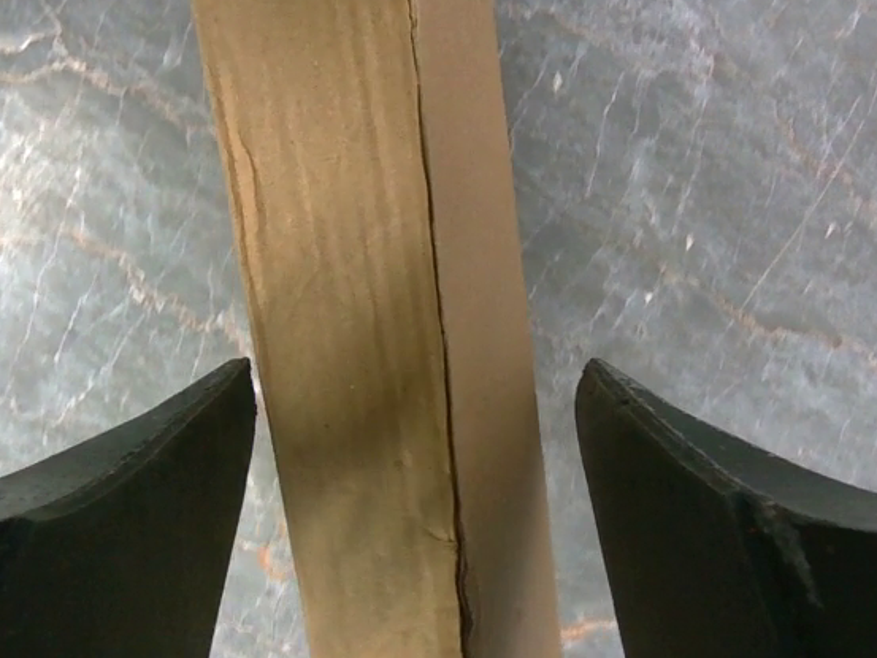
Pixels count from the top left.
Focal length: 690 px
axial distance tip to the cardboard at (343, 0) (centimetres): 3.0
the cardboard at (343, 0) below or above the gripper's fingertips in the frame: above
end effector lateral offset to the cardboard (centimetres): left 1.2
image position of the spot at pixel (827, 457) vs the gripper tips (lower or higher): lower
